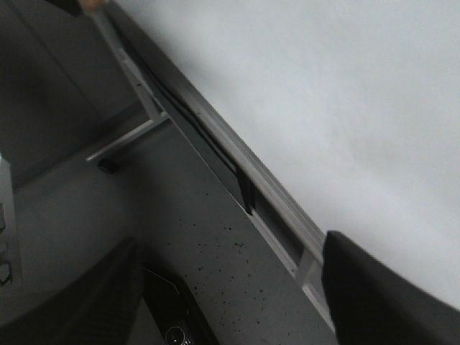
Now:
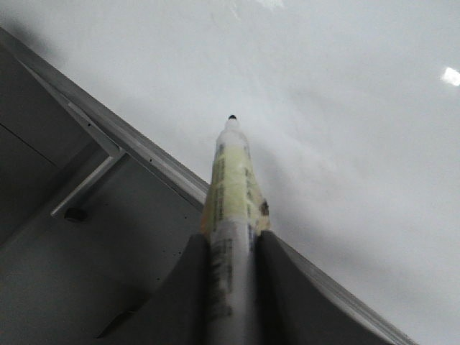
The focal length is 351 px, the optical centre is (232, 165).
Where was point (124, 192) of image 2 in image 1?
[156, 156]
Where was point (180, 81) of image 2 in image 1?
[242, 45]
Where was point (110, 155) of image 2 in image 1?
[151, 119]
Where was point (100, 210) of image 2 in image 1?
[131, 168]
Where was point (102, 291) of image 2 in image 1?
[116, 241]
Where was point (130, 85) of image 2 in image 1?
[196, 42]
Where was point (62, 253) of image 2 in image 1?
[88, 198]
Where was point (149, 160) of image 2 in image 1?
[197, 113]
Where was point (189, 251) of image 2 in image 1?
on the gripper
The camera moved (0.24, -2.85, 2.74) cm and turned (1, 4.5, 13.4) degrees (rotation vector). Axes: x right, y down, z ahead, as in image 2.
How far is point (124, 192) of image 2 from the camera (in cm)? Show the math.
In image 1: (156, 156)
Lens distortion: small
With the camera's turn undone = (156, 156) rotated by (-1, -4.5, -13.4) degrees = (128, 183)
Disparity in y = 183 - 192 = -9 px, too small to triangulate
Estimated depth ≈ 124.3 cm
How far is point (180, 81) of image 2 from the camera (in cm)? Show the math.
In image 1: (242, 45)
Lens distortion: small
With the camera's turn undone = (242, 45) rotated by (-1, -4.5, -13.4) degrees = (187, 55)
Disparity in y = 55 - 81 = -26 px
Pixels from centre = 55 - 165 = -110 px
Depth = (focal length × move down - pixels from centre × move ahead) / disparity = (351 × (-2.85) - (-110) × 2.74) / (-26) = (-1000.35 - (-301.4)) / (-26) = -698.95 / (-26) = 26.9 cm
